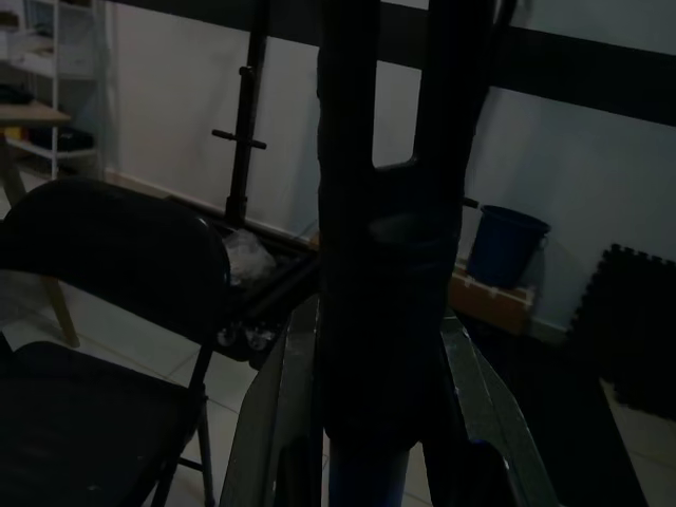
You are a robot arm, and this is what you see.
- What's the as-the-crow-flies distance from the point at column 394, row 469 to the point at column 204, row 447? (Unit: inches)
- As the crow flies, the point at column 394, row 469 to the point at column 204, row 447 is 33.9 in.
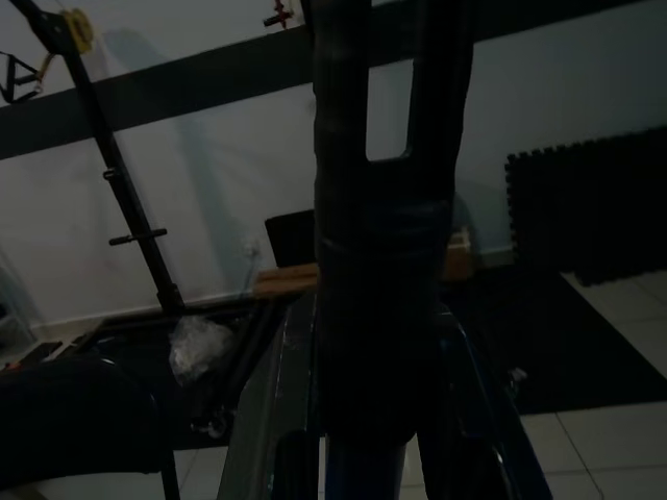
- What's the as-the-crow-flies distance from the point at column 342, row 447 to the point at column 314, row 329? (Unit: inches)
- As the crow flies, the point at column 342, row 447 to the point at column 314, row 329 is 1.0 in.
